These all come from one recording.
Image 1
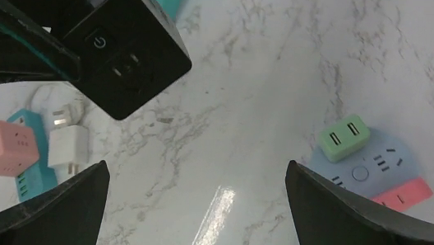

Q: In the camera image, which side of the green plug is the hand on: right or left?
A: left
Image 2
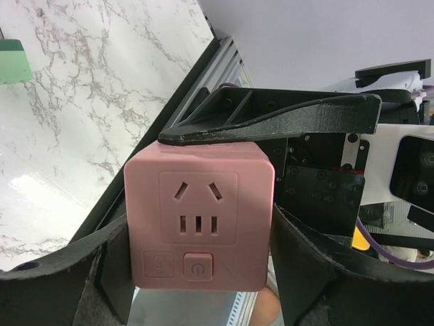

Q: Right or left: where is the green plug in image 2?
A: left
